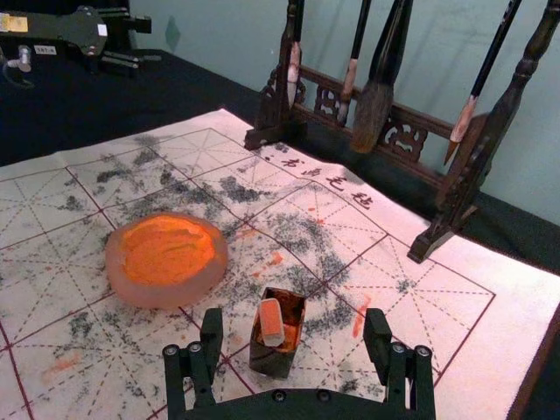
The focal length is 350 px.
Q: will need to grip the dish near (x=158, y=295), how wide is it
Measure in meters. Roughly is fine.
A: 0.09 m
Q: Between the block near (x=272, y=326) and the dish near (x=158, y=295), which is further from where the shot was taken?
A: The dish
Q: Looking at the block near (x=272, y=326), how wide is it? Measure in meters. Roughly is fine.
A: 0.01 m
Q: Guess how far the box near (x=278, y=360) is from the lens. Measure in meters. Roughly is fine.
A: 0.20 m
